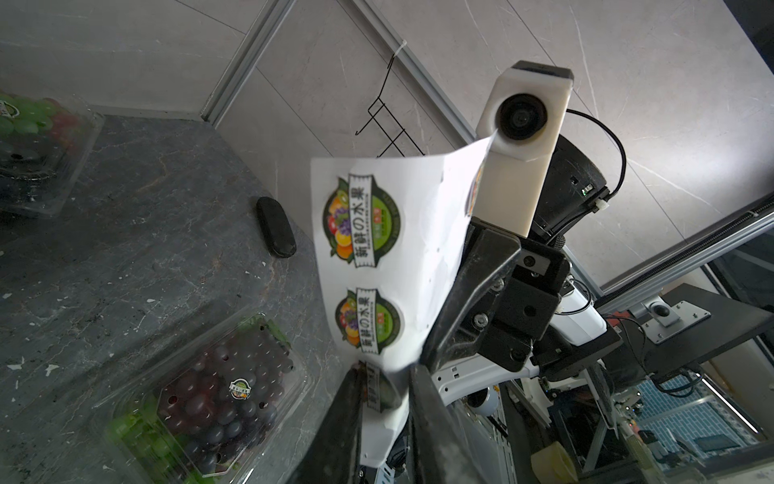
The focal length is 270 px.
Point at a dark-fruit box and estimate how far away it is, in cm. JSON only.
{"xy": [189, 424], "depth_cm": 28.8}
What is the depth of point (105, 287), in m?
0.35
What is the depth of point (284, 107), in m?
0.73
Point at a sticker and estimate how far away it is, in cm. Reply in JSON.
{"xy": [361, 217], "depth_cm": 6.8}
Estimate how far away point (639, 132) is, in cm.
57.2
